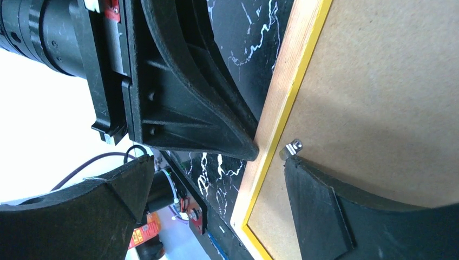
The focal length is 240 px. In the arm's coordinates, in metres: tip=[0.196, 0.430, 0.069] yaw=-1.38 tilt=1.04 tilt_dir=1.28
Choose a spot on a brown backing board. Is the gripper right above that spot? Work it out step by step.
Brown backing board: at (373, 122)
Going straight down, the gripper lands at: (242, 151)
Error right in the picture ≈ 0.066 m
Error up in the picture ≈ 0.040 m
Picture right, in the arm's axes = (cos(yaw), sin(yaw)) = (cos(-1.38), sin(-1.38)) = (0.190, -0.982)
Picture up, in the arm's axes = (-sin(yaw), cos(yaw)) = (0.982, 0.190)
Move = error right × picture right + error up × picture up = 0.066 × (0.190, -0.982) + 0.040 × (0.982, 0.190) = (0.052, -0.057) m
Goal = tip + move = (0.196, 0.430) + (0.052, -0.057) = (0.248, 0.373) m
Distance to move = √(0.052² + (-0.057)²) = 0.077 m
Lined up (within 0.02 m)? 0.077 ≥ 0.02, so no
